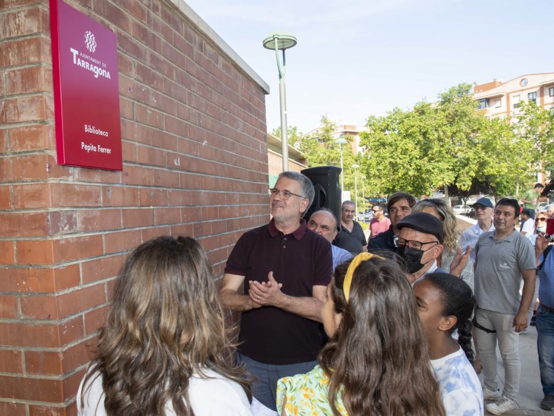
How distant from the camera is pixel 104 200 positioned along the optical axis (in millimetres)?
1952

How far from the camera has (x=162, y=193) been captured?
2.51 meters

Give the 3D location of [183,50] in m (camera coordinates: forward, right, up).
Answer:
(2.91, -0.66, 1.12)

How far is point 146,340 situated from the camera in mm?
1375

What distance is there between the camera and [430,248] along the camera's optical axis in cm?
298

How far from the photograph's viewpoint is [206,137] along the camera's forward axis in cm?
321

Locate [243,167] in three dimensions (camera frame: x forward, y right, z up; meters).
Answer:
(4.11, -0.33, 0.40)

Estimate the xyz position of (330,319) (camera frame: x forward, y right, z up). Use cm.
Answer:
(185, 24, -49)

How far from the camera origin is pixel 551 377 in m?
4.40

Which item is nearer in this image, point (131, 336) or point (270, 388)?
point (131, 336)

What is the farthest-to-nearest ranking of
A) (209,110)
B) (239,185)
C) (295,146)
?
(295,146) → (239,185) → (209,110)

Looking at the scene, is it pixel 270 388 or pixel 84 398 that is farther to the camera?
pixel 270 388

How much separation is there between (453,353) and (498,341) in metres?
3.01

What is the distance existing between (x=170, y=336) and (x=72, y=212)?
2.44 feet

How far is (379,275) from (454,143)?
3185 centimetres

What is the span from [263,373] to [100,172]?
1747 mm

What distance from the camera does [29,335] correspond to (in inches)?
64.6

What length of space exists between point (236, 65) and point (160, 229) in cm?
216

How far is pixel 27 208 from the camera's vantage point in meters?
1.62

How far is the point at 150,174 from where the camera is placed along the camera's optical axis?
7.79ft

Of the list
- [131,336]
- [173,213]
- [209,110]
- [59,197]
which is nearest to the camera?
[131,336]

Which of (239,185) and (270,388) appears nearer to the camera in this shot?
(270,388)

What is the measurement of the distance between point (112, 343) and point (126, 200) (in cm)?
92
